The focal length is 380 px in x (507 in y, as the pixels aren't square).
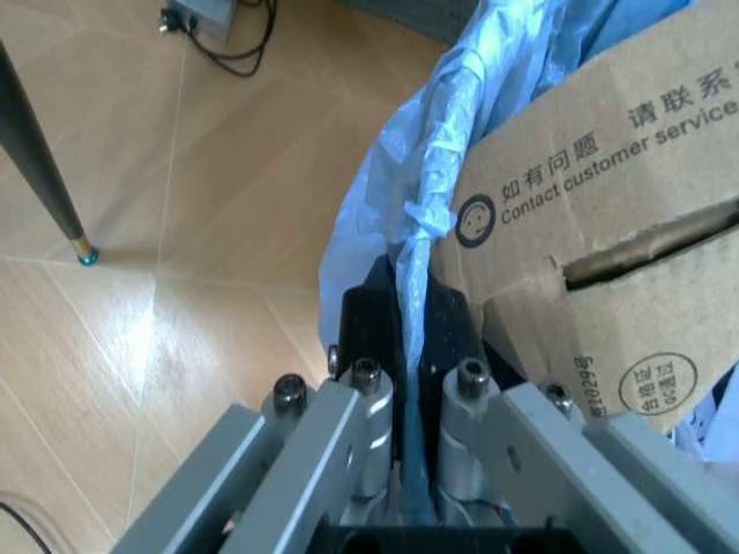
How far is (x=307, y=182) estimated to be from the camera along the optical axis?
35.39 inches

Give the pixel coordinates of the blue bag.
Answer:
(417, 278)

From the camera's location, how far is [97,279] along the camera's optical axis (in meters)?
0.731

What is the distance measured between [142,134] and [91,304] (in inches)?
11.17

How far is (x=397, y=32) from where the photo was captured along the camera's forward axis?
105.0 cm

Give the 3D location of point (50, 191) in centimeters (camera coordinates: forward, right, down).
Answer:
(52.2, -44.3, -9.1)

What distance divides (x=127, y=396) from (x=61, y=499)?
15.7 centimetres

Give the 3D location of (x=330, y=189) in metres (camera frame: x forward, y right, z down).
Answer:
(0.915, -0.090, -0.161)

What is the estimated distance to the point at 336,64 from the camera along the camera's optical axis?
38.37 inches

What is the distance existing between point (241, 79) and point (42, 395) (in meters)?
0.626

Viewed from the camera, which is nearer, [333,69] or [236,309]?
[236,309]

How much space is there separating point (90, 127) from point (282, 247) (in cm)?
42.7

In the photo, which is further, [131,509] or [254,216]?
[254,216]

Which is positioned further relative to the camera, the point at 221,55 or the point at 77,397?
the point at 221,55

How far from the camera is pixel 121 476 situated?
69.5cm

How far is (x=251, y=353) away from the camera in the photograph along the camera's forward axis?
0.799 m

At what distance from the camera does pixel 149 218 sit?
0.777 metres

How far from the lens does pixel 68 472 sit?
26.40 inches
